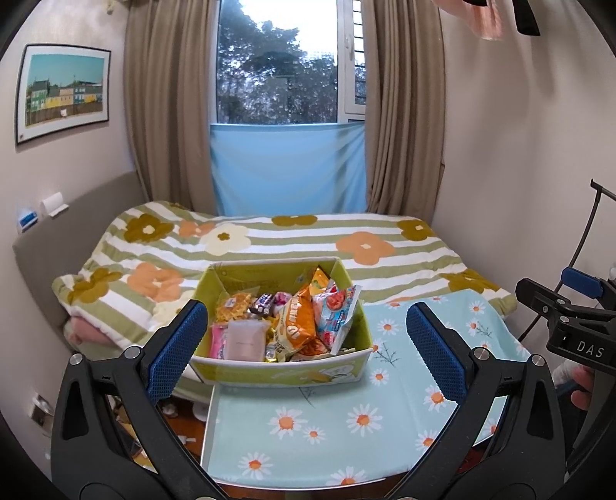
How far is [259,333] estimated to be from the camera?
391 millimetres

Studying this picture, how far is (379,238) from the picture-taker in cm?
126.0

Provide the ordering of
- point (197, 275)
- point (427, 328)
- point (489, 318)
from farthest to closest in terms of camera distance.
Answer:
point (197, 275) > point (489, 318) > point (427, 328)

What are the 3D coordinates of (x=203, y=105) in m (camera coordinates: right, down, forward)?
(-0.676, -0.842, 1.251)

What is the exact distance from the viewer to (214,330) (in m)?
0.43

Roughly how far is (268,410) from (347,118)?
5.560 feet

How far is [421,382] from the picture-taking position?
0.37 meters

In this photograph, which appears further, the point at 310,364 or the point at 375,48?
the point at 375,48

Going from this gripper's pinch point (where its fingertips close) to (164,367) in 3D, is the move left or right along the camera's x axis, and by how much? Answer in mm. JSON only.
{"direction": "left", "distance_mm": 54}

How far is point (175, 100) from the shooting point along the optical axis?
123.7 cm

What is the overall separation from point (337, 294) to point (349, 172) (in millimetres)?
1447

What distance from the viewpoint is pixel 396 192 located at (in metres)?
1.60

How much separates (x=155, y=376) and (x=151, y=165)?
171.9 centimetres

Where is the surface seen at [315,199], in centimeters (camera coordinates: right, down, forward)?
(5.7, -27.8, 176.9)

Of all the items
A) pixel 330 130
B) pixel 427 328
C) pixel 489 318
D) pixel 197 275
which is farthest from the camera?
pixel 330 130

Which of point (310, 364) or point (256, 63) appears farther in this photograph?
point (256, 63)

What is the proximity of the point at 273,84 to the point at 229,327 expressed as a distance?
1.61 m

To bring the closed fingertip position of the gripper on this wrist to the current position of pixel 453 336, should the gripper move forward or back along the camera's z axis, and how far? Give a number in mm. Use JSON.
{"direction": "back", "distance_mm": 52}

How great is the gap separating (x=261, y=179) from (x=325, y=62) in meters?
1.00

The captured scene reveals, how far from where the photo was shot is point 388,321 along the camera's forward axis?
0.53 m

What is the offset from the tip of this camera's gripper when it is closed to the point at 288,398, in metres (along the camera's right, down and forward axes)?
(-0.036, 0.259, 0.224)

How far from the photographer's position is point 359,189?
68.23 inches

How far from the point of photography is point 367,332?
0.36 meters

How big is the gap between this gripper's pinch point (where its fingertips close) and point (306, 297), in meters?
0.29

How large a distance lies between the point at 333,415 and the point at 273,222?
116.0 centimetres

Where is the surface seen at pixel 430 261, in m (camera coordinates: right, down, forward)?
(0.597, 0.124, 1.051)

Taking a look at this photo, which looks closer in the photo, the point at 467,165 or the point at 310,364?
the point at 310,364
